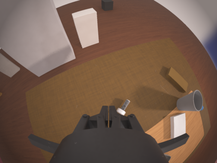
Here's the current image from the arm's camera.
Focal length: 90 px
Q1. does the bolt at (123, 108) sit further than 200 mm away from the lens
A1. yes

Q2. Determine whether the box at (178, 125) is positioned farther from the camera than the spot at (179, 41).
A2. no

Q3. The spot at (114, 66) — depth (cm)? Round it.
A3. 35 cm

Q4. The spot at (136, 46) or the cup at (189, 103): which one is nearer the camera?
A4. the cup at (189, 103)

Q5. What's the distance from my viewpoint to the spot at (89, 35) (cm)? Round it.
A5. 130 cm

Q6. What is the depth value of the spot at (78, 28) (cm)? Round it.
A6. 107 cm

